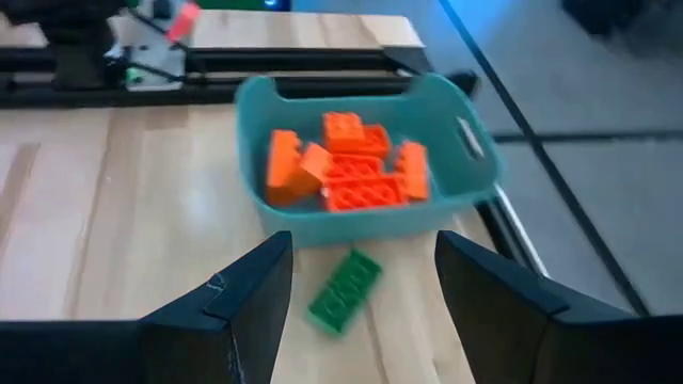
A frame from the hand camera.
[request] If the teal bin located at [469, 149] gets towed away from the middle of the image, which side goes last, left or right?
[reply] Left
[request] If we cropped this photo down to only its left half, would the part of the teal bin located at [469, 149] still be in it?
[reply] No
